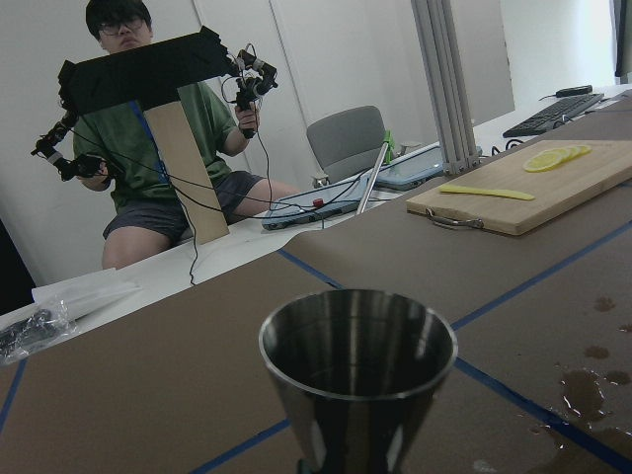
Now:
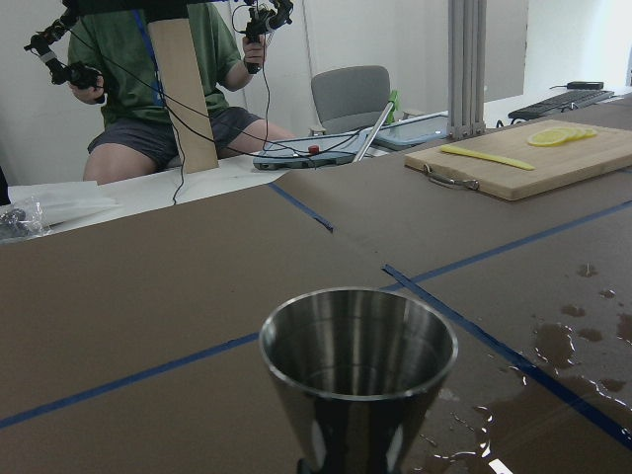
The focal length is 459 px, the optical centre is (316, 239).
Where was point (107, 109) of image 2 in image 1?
[116, 193]
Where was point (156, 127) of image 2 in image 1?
[165, 204]
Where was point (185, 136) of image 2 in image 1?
[193, 210]
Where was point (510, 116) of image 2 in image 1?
[504, 136]
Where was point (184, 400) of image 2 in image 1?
out of view
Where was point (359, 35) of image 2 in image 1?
[346, 79]
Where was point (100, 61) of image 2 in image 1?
[104, 153]
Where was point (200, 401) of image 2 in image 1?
out of view
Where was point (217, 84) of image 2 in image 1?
[217, 152]
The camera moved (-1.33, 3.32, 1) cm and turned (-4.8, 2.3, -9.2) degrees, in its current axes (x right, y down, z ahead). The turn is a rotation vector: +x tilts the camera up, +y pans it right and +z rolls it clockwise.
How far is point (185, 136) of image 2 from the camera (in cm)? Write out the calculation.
In image 1: (193, 210)
Lens distortion: small
With the camera's turn undone = (193, 210) rotated by (4.8, -2.3, 9.2) degrees = (181, 149)
Shift in y = 149 − 136 = 13 px
Pixels from centre = 149 − 239 = -90 px
Depth = (focal length × move down − pixels from centre × move ahead) ÷ shift = (459 × 3.32 − (-90) × 1) ÷ 13 = (1523.88 − (-90)) ÷ 13 = 1613.88 ÷ 13 = 124.1 cm
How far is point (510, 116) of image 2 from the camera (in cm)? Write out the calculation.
In image 1: (504, 136)
Lens distortion: small
With the camera's turn undone = (504, 136) rotated by (4.8, -2.3, 9.2) degrees = (503, 127)
Shift in y = 127 − 116 = 11 px
Pixels from centre = 127 − 239 = -112 px
Depth = (focal length × move down − pixels from centre × move ahead) ÷ shift = (459 × 3.32 − (-112) × 1) ÷ 11 = (1523.88 − (-112)) ÷ 11 = 1635.88 ÷ 11 = 148.7 cm
